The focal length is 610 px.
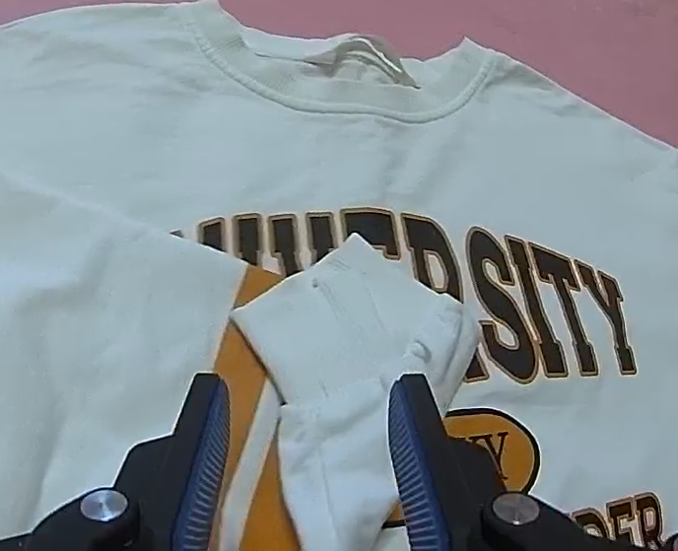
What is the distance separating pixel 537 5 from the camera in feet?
1.457

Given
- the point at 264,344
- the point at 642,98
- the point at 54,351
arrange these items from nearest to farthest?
the point at 54,351 → the point at 264,344 → the point at 642,98

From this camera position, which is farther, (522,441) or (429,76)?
(429,76)

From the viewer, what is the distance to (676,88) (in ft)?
1.518

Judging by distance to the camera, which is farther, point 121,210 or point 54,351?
point 121,210

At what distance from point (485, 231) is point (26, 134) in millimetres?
222

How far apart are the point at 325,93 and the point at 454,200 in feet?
0.282

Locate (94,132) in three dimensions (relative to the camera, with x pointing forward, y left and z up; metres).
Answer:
(0.248, 0.108, 0.063)

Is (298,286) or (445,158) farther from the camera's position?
(445,158)

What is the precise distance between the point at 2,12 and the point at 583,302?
349mm

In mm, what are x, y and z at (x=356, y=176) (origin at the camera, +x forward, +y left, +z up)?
(282, -8, 46)

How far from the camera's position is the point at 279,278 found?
24.3 cm

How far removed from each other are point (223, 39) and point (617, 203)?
24.9 cm

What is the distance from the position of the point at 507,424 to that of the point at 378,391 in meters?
0.064

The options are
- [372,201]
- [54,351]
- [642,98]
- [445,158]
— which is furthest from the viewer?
[642,98]

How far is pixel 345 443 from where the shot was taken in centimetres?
20.2

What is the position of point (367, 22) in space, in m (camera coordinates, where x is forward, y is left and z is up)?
(0.358, -0.019, 0.159)

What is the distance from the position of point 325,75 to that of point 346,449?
0.198 m

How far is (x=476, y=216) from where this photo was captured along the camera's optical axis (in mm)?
299

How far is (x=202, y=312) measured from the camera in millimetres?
223

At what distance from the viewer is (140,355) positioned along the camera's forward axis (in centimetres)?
20.7

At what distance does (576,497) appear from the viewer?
0.233 m

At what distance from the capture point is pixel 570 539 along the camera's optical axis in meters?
0.073
